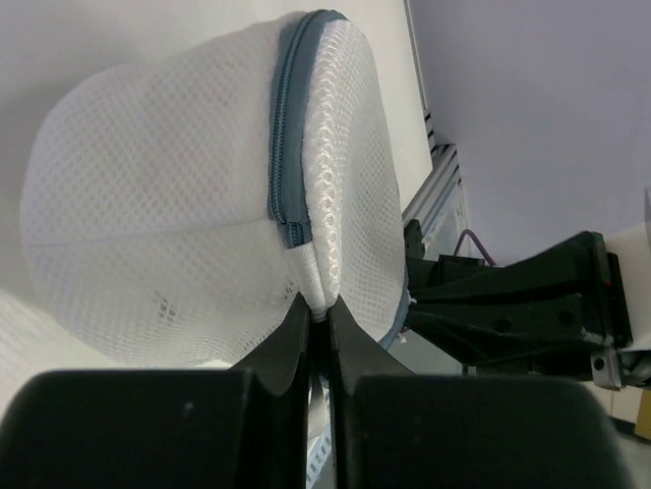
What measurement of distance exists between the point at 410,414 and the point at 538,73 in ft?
2.187

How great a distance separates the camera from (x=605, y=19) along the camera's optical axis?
1.613 ft

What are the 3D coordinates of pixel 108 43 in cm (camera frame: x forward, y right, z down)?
(23.0, -12.7, -11.8)

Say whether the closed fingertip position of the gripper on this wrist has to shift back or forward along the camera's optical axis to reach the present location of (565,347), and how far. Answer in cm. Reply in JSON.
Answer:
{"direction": "forward", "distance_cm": 5.0}

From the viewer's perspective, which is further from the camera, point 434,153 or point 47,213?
point 434,153

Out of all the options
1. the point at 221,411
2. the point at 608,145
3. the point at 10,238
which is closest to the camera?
the point at 221,411

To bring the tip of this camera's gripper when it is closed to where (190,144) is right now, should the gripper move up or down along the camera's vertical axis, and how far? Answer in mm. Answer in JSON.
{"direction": "up", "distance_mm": 52}

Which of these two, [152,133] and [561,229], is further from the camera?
[561,229]

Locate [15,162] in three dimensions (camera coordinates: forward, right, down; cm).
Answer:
(20.1, -15.8, -4.3)

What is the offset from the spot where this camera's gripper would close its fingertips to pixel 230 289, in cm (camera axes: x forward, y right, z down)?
(-0.9, -3.0, -0.3)

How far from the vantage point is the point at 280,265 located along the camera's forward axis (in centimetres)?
12.7

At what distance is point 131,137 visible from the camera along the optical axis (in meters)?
0.139

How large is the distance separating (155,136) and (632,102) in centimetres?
63.3

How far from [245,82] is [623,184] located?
68.0cm

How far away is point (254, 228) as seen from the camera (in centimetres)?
12.4

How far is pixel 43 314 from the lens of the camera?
21.8cm

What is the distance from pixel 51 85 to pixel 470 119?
61.2 centimetres

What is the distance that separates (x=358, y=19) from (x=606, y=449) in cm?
48.5

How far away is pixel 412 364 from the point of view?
2.120 feet

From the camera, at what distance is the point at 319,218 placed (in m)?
0.116

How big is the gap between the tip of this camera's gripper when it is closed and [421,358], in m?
0.574

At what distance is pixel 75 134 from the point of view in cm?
14.2

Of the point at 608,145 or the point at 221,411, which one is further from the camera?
the point at 608,145

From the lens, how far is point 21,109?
0.201m

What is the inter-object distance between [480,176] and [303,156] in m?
0.687

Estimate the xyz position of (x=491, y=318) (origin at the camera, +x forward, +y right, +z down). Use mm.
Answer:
(222, 92, 40)

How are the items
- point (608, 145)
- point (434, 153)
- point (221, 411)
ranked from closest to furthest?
1. point (221, 411)
2. point (608, 145)
3. point (434, 153)
